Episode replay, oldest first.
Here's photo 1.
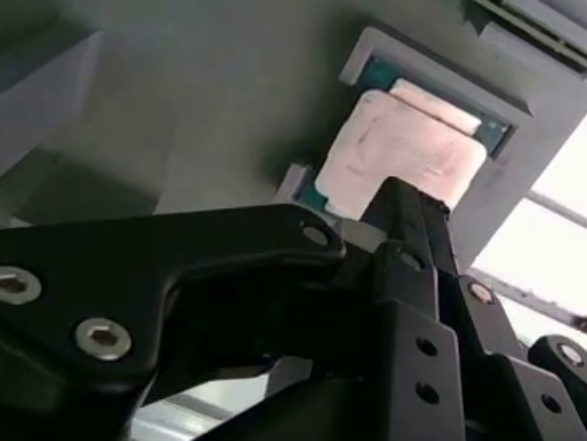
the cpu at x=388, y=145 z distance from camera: 7 in
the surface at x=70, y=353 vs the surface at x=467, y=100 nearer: the surface at x=70, y=353
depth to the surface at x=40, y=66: 7 in
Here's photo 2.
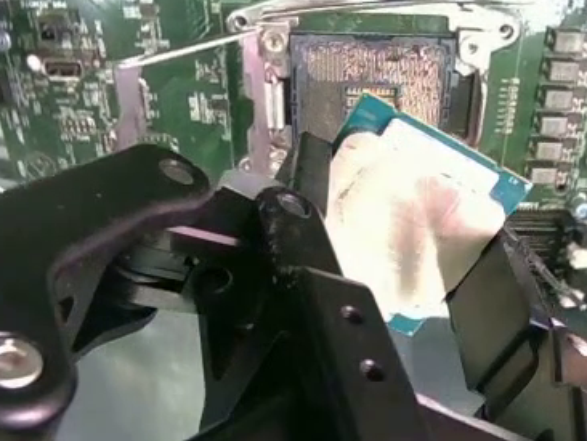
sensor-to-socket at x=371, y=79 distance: 9 in
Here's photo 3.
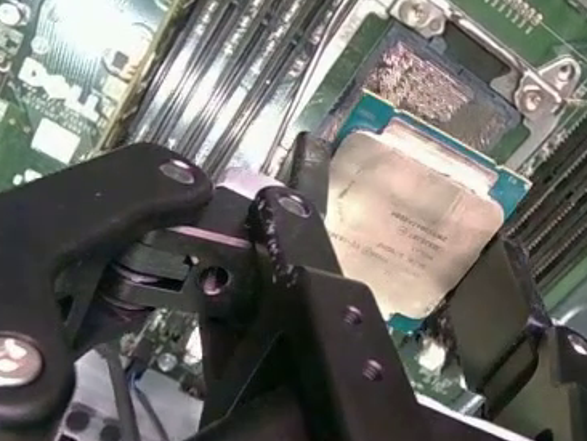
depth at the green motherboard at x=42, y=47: 8 in
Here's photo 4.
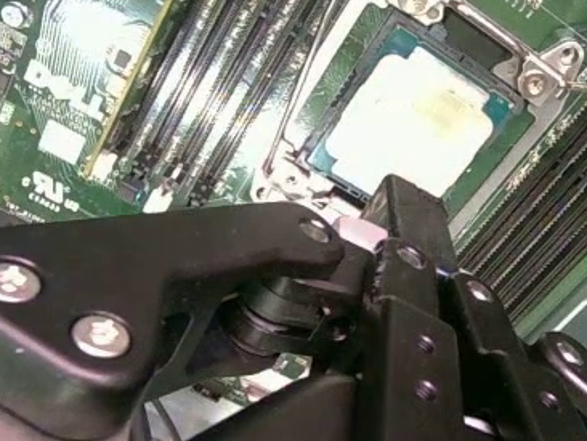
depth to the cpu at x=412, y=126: 8 in
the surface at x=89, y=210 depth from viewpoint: 9 in
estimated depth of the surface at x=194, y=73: 8 in
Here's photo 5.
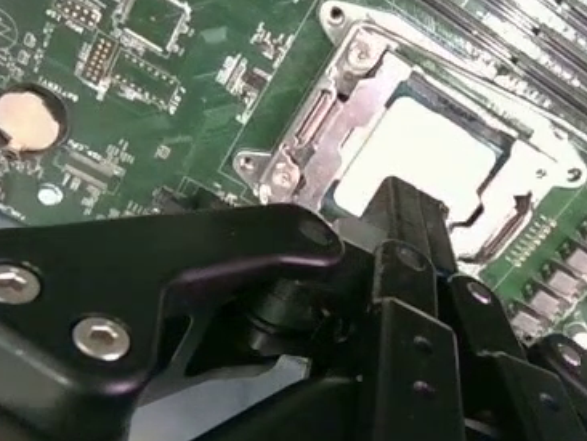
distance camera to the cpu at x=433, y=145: 8 in
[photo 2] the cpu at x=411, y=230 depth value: 6 in
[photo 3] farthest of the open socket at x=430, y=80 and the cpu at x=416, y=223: the open socket
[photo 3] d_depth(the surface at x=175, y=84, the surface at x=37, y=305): 5 in
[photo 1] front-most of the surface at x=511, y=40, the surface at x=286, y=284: the surface at x=286, y=284
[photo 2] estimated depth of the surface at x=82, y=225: 4 in
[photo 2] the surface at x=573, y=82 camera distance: 9 in
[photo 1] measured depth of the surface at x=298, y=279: 4 in
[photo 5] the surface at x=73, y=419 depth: 3 in
